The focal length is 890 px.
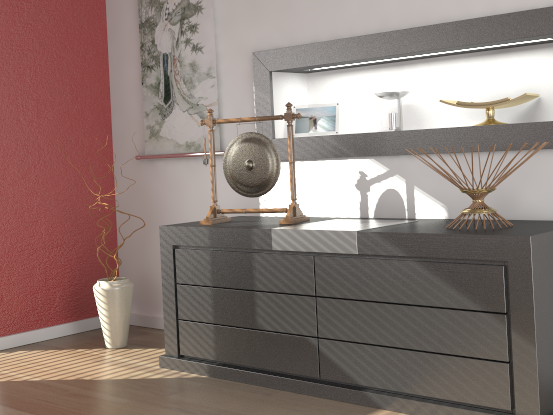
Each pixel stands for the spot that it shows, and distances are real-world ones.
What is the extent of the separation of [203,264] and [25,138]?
1.40 meters

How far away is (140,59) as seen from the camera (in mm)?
4676

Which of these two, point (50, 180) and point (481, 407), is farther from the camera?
point (50, 180)

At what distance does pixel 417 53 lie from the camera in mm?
3578

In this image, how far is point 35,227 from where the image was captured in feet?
14.8

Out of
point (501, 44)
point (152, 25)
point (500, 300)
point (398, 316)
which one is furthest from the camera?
point (152, 25)

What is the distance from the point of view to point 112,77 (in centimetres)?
484

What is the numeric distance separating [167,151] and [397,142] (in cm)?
141

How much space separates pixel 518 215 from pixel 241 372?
4.02ft

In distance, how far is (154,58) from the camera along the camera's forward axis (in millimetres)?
4575

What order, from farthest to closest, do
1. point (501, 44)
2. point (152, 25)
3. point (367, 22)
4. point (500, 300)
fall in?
point (152, 25)
point (367, 22)
point (501, 44)
point (500, 300)

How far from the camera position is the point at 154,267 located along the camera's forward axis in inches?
186

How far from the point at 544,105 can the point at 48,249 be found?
2562mm

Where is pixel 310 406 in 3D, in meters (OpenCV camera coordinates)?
(0.12, 0.70, 3.17)

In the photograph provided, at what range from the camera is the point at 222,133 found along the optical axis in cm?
431

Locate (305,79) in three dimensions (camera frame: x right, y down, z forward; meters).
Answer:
(0.14, -0.62, 4.25)

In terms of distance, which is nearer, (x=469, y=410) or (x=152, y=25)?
(x=469, y=410)

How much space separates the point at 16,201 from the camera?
14.6ft

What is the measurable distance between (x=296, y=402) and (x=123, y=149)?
82.6 inches

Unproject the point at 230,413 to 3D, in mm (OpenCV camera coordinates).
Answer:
(-160, 712, 3133)

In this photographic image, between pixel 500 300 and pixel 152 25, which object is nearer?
pixel 500 300

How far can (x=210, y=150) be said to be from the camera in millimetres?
3813

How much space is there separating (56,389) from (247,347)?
0.78 meters
